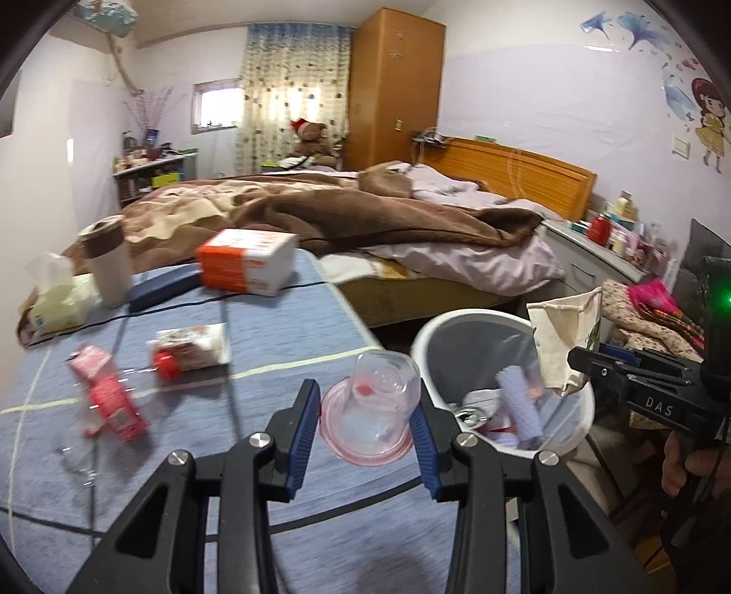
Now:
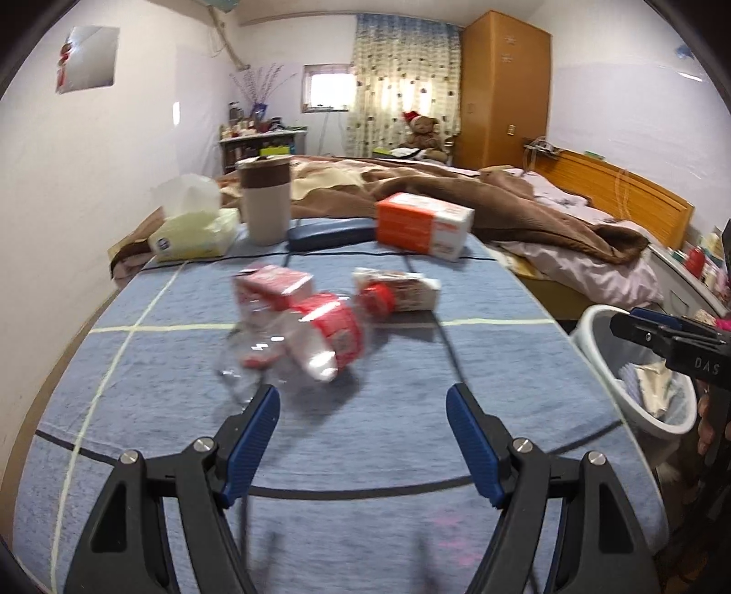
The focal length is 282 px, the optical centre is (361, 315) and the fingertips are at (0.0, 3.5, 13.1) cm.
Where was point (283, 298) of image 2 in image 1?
[90, 380]
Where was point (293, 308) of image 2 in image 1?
[92, 391]
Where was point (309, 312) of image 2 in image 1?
[95, 397]
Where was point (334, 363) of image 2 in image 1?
[121, 435]
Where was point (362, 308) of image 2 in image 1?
[156, 374]
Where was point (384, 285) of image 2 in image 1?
[169, 351]
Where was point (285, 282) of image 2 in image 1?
[92, 365]
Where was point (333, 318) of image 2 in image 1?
[111, 399]
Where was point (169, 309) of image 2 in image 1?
[44, 387]
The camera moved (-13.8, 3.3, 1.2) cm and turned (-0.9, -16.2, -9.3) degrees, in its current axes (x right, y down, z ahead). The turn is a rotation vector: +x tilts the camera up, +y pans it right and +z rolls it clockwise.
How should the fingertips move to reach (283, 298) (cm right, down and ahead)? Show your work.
Match in image 1: (90, 380)
Lens distortion: too large to triangulate
Estimated depth ≈ 21.1 cm
Right of the camera ≈ -6.0 cm
Down from the camera ≈ -1.3 cm
Offset = (right, down, depth) - fingertips = (-6.0, -1.3, 21.1) - (0.0, 3.5, 13.1) = (-6.0, -4.8, 8.0) cm
Is that point where the fingertips would close? no
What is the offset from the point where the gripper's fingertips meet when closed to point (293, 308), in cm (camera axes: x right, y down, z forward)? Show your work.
Match in image 1: (92, 391)
Lens distortion: too large to triangulate
Estimated depth ≈ 19.0 cm
Right of the camera = (x - centre x) · depth / focal length = (293 - 361) · 19.0 / 282 = -4.6 cm
Down from the camera = (y - centre y) · depth / focal length = (308 - 315) · 19.0 / 282 = -0.5 cm
Offset = (right, down, depth) - fingertips = (-4.6, -0.5, 19.0) - (0.0, 3.5, 13.1) = (-4.6, -4.0, 5.9) cm
Is that point where the fingertips would close? no
